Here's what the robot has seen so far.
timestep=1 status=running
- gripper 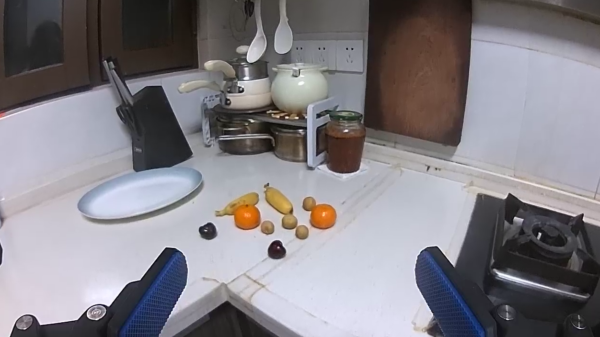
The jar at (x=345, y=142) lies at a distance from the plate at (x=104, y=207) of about 0.589 m.
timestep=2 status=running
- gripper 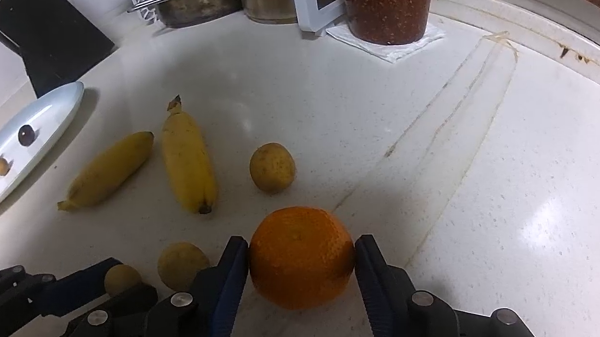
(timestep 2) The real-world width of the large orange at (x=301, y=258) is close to 0.041 m.
